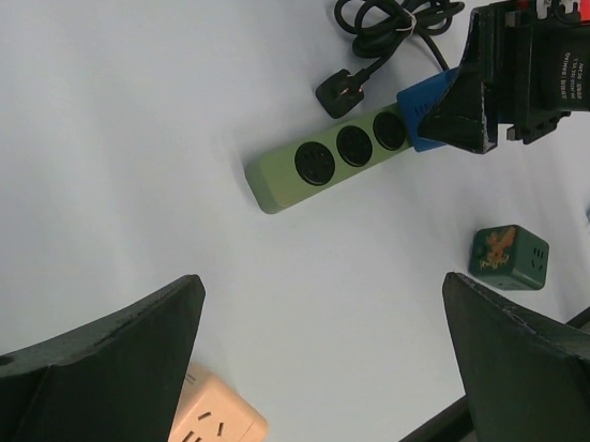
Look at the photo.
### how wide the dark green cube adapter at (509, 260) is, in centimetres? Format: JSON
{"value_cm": 7.8}

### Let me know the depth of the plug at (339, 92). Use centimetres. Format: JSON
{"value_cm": 37.6}

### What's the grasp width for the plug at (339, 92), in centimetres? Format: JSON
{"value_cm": 3.4}

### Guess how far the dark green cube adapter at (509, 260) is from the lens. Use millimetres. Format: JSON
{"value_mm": 423}

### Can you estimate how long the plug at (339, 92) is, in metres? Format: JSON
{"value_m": 0.048}

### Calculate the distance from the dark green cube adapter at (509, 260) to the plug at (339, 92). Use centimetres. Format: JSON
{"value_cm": 23.7}

